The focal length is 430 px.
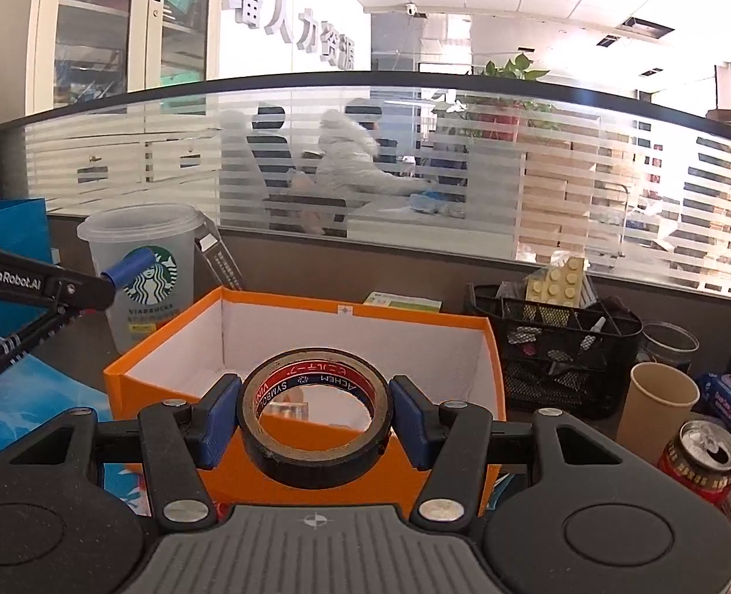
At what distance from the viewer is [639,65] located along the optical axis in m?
4.09

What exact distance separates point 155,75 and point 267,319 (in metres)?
1.06

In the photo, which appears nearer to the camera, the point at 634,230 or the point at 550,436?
the point at 550,436

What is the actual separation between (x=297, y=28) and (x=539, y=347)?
3.17 m

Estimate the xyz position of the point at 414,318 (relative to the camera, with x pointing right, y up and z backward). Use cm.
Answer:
(4.8, -2.1, -42.5)

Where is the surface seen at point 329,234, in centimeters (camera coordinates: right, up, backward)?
(-4.7, 8.2, -57.0)

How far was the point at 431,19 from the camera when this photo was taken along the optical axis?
14.208ft

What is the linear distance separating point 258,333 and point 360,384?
1.104 ft

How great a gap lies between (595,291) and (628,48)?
5.61m

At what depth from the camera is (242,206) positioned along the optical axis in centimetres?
59.1

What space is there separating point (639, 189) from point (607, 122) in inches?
3.47

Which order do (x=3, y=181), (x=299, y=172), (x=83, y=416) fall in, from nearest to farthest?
(x=83, y=416)
(x=299, y=172)
(x=3, y=181)

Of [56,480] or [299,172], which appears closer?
[56,480]

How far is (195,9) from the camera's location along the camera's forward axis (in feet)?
3.92

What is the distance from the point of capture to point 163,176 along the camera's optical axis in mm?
611

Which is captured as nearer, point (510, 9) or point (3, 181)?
point (3, 181)

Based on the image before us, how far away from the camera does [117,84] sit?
0.96 meters

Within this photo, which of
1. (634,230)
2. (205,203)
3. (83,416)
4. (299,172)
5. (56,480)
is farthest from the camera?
(205,203)

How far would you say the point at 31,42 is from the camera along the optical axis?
636mm

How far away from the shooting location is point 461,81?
45.8 centimetres

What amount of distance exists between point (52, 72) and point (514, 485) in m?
1.17

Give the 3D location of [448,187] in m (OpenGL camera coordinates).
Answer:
(0.102, 0.131, -0.509)

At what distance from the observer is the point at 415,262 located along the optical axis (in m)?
0.54
